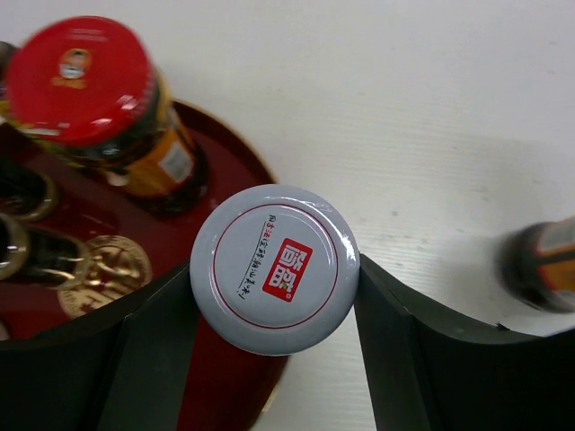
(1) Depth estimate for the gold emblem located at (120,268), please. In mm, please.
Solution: 268mm
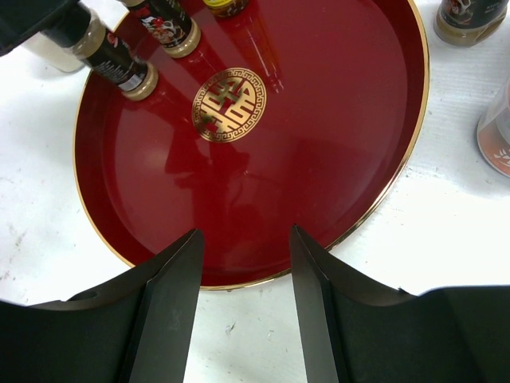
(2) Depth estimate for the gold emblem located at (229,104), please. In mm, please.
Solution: 268mm
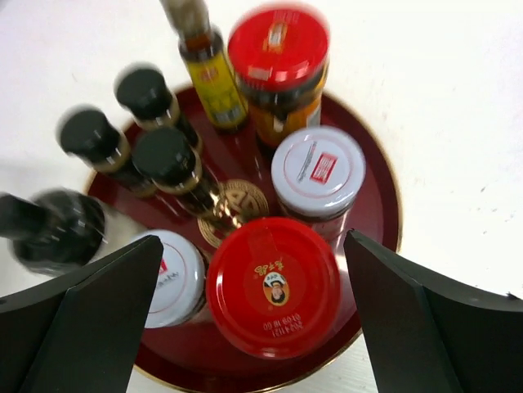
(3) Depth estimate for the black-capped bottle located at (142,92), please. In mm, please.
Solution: 246mm
